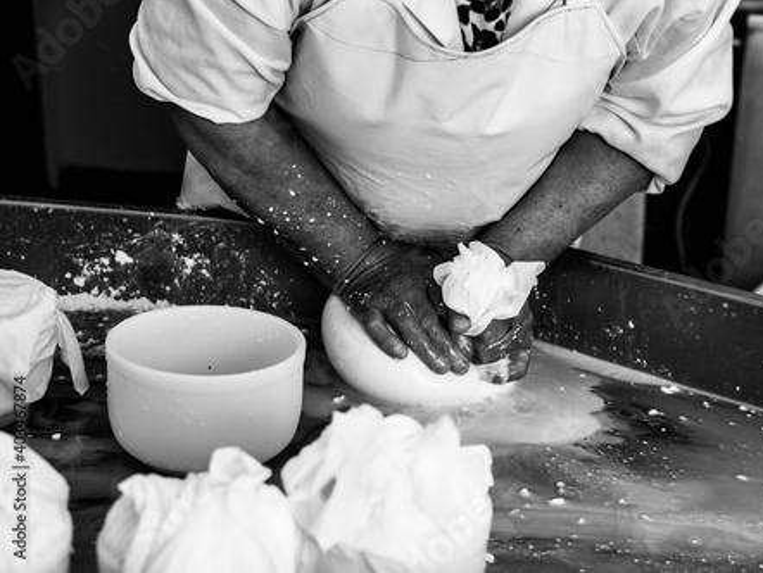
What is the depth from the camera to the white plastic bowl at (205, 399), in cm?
124.3
